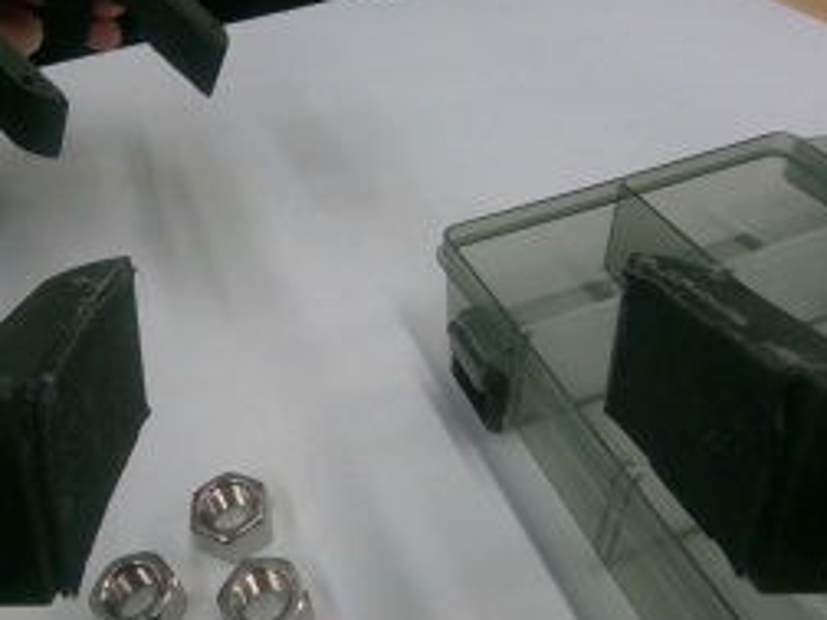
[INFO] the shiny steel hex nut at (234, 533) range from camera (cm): 18.9
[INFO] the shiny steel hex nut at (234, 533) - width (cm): 2.1
